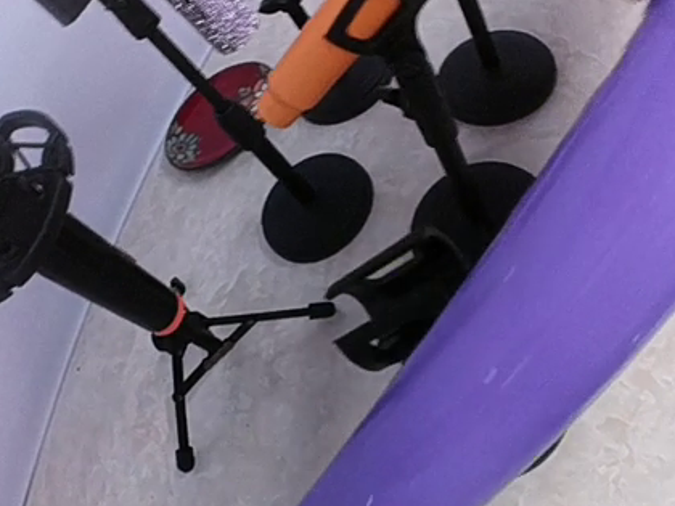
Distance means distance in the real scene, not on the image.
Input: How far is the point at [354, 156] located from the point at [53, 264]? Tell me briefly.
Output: They're about 324 millimeters apart.
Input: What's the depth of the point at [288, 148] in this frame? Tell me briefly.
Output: Around 582 millimeters.
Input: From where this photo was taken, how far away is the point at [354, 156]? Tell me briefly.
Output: Close to 532 millimeters.
